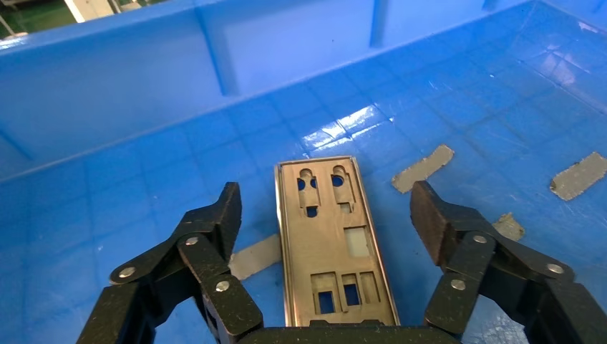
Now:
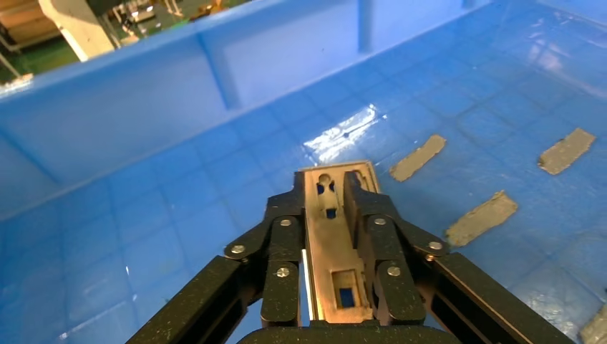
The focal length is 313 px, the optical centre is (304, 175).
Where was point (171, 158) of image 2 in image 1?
[157, 143]
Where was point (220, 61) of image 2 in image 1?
[218, 42]
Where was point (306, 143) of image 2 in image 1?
[304, 140]
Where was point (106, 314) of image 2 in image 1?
[69, 312]
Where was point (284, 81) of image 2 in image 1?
[287, 70]
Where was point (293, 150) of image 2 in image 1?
[290, 146]
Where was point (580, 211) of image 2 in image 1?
[590, 244]
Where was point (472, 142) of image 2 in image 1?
[481, 157]
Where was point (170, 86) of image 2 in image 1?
[161, 65]
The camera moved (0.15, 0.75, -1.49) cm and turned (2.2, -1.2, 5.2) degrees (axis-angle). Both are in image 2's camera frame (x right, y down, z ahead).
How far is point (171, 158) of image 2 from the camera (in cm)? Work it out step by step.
Match in image 1: (157, 143)
Lens distortion: small
With the camera's turn undone = (157, 143) rotated by (-2.2, 1.2, -5.2) degrees = (164, 168)
Shift in y = 168 - 158 = 10 px
Pixels from centre = 168 - 175 = -7 px
Depth = (focal length * move down - pixels from centre * move ahead) / shift = (313 * 0.75 - (-7) * (-1.49)) / 10 = (234.75 - 10.43) / 10 = 224.32 / 10 = 22.4 cm
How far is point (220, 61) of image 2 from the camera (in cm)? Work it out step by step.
Match in image 1: (218, 42)
Lens distortion: small
With the camera's turn undone = (218, 42) rotated by (-2.2, 1.2, -5.2) degrees = (215, 64)
Shift in x = 215 - 220 = -5 px, too small to triangulate
Depth by eye ~ 20.5 cm
